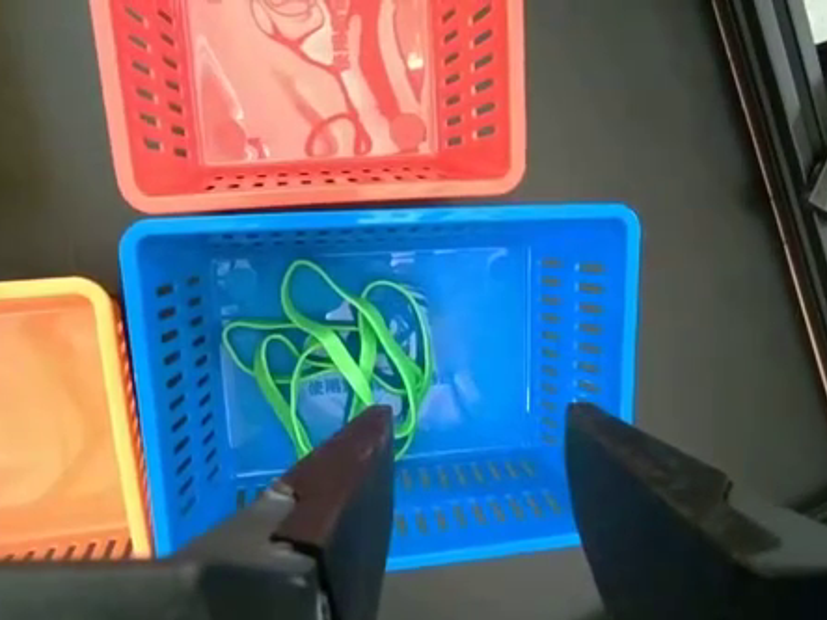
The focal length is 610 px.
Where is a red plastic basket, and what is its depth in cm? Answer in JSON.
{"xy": [280, 105], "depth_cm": 21.6}
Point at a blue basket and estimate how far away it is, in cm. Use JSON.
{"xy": [520, 272], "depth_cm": 24.6}
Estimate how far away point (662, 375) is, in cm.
26.8
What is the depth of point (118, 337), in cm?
17.0
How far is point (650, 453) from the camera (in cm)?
8.2
